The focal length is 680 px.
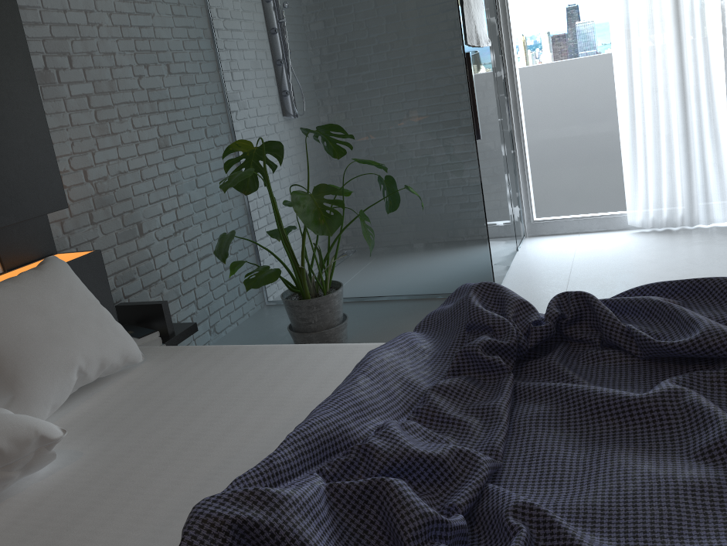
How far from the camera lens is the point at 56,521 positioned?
4.68ft

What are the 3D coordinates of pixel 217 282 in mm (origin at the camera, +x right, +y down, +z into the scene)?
(-792, 51, 3709)

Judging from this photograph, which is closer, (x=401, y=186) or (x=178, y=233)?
(x=178, y=233)

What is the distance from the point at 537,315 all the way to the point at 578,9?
329cm

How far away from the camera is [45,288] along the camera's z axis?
6.70 ft

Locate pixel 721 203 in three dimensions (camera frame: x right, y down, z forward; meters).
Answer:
(2.18, -0.42, 4.16)

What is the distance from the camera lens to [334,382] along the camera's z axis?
73.0 inches

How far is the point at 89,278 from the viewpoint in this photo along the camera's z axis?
8.02 ft

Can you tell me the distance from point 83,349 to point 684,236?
350 cm

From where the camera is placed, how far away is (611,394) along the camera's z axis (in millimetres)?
1276

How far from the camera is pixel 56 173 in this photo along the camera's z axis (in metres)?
2.46

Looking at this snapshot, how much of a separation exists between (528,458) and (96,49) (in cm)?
258

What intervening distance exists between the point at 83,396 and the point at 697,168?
12.2 feet

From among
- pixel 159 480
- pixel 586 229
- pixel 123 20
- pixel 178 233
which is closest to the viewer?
pixel 159 480

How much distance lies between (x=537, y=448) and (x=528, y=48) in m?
3.67

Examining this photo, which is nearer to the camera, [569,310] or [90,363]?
[569,310]

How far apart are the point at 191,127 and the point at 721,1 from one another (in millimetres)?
3078

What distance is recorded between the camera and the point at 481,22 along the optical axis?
147 inches

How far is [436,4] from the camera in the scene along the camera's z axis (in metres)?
3.29

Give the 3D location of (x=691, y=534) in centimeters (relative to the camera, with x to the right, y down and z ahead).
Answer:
(45, 36, 97)

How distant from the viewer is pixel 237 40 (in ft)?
12.2

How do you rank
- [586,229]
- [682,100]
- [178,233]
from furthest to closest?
[586,229], [682,100], [178,233]

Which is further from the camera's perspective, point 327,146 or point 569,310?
point 327,146
